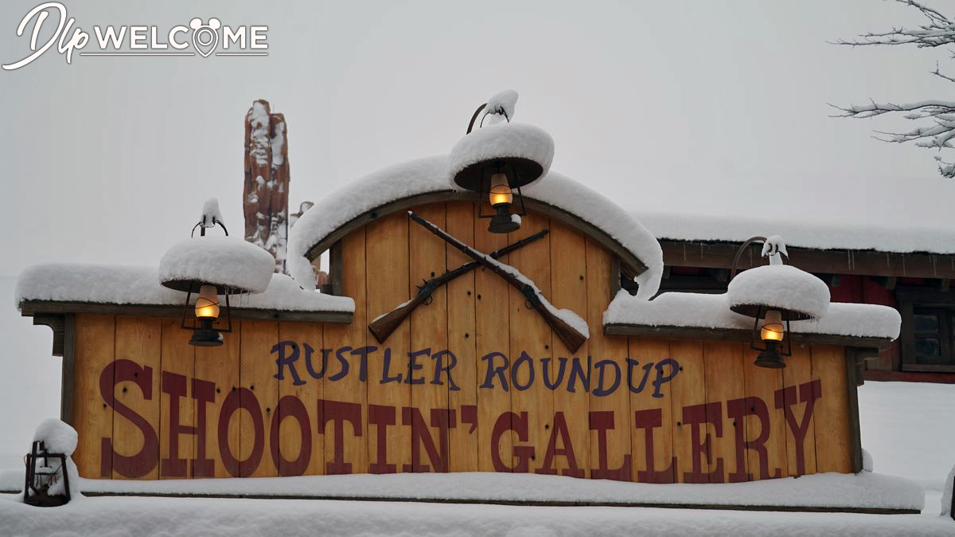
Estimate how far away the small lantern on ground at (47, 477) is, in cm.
585.5
